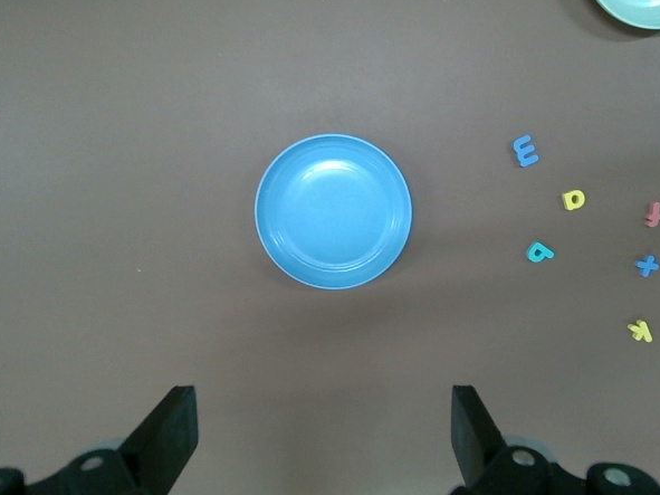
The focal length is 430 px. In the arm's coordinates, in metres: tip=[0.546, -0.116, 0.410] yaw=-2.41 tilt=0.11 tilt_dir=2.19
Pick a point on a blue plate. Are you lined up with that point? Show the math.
Blue plate: pixel (333, 203)
Spot straight below the gripper: (349, 217)
Offset right in the image ≈ -0.020 m
Offset up in the image ≈ 0.018 m
Image right, in the arm's axes = (cos(yaw), sin(yaw)) = (cos(-2.41), sin(-2.41)) = (-0.744, -0.668)
Image up, in the arm's axes = (-sin(yaw), cos(yaw)) = (0.668, -0.744)
Move = offset right * image right + offset up * image up = -0.020 * (-0.744, -0.668) + 0.018 * (0.668, -0.744) = (0.027, 0.000) m
New position = tip + move = (0.546, -0.116) + (0.027, 0.000) = (0.573, -0.116) m
Distance to move = sqrt(0.027^2 + 0.000^2) = 0.027 m
Lined up (within 0.02 m)? 0.027 >= 0.02, so no
